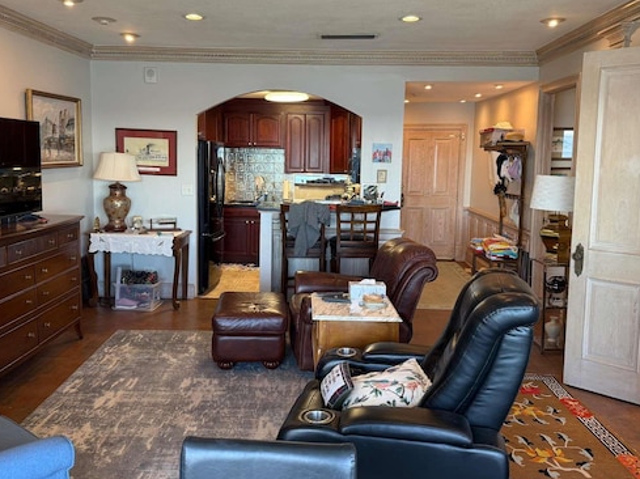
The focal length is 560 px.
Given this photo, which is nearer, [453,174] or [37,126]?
[37,126]

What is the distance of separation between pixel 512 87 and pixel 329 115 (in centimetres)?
273

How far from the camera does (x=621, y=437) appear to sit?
325 cm

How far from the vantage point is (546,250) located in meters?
5.14

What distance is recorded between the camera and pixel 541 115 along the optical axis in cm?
541

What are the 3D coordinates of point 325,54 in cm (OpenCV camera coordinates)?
(5, -188, 560)

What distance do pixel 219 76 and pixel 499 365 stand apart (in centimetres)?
460

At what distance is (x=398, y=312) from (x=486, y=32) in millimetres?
2526

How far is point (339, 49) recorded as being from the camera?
5461 mm

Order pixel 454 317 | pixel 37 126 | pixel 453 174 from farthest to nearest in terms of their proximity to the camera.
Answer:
pixel 453 174 > pixel 37 126 > pixel 454 317

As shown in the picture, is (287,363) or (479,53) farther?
(479,53)

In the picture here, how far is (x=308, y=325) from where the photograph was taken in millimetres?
3964

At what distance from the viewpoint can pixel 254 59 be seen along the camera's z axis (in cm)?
567

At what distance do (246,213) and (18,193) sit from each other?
4.27 metres

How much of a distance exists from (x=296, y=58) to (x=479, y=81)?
6.32ft

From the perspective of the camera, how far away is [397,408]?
214cm

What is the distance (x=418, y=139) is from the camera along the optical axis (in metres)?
8.41

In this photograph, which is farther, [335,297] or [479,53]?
[479,53]

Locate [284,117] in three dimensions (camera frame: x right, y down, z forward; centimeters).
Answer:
(-52, -180, 812)

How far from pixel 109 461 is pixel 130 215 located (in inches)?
142

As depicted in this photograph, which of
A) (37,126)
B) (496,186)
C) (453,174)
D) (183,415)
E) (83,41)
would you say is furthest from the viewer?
(453,174)

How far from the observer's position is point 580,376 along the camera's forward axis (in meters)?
3.90

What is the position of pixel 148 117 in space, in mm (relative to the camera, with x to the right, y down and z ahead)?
(-1813, -1295, 5818)
